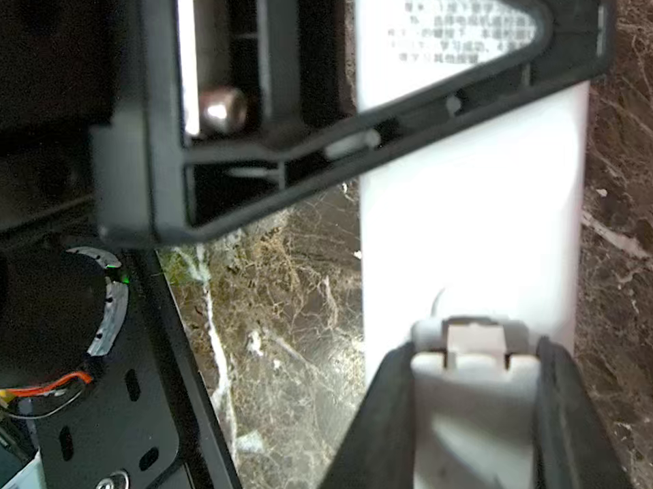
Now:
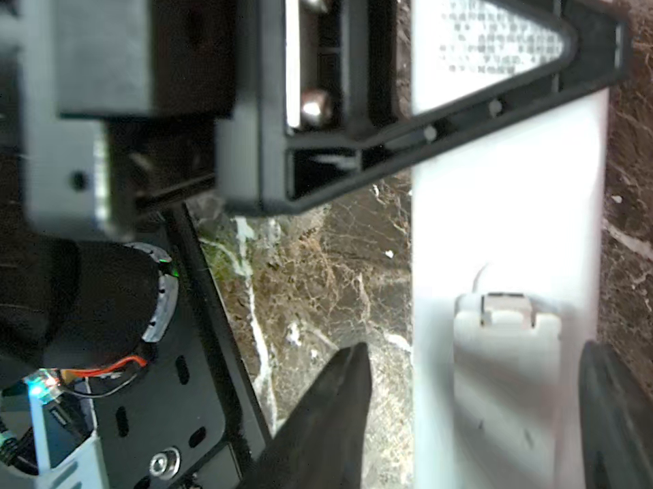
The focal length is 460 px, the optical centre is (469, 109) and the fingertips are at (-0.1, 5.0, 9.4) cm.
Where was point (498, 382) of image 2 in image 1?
[463, 424]
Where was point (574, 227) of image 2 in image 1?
[548, 240]
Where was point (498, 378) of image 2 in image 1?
[463, 420]
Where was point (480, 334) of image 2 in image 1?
[443, 378]
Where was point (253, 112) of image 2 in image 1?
[138, 118]
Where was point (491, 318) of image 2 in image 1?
[455, 361]
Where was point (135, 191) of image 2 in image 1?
out of view
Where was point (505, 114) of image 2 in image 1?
[466, 113]
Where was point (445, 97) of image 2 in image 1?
[395, 92]
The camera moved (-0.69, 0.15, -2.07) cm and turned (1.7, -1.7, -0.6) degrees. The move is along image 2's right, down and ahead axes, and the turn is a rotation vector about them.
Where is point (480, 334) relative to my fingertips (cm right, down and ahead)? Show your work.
In image 1: (443, 378)
Lens distortion: small
Corrected for the turn = (443, 378) rotated by (-1.7, 1.7, 0.6) degrees = (453, 396)
Disparity in y = 396 - 334 = 62 px
Pixels from centre = 396 - 109 = 287 px
Depth = (focal length · move down - pixels from centre · move ahead) / disparity = (460 · 0.15 - 287 · (-2.07)) / 62 = (69 - (-594.09)) / 62 = 663.09 / 62 = 10.7 cm
Right of the camera ≈ 0.2 cm
Down from the camera ≈ 4.9 cm
From the fingertips = (right, down, depth) - fingertips = (0.2, 4.9, 10.7) - (-0.1, 5.0, 9.4) = (0.3, -0.1, 1.3) cm
Between the fingers? maybe
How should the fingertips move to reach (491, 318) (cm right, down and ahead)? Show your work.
In image 1: (455, 361)
Lens distortion: small
Corrected for the turn = (455, 361) rotated by (-1.7, 1.7, 0.6) degrees = (466, 379)
Disparity in y = 379 - 318 = 61 px
Pixels from centre = 379 - 109 = 270 px
Depth = (focal length · move down - pixels from centre · move ahead) / disparity = (460 · 0.15 - 270 · (-2.07)) / 61 = (69 - (-558.9)) / 61 = 627.9 / 61 = 10.3 cm
Right of the camera ≈ 0.5 cm
Down from the camera ≈ 4.4 cm
From the fingertips = (right, down, depth) - fingertips = (0.5, 4.4, 10.3) - (-0.1, 5.0, 9.4) = (0.6, -0.6, 0.9) cm
Between the fingers? maybe
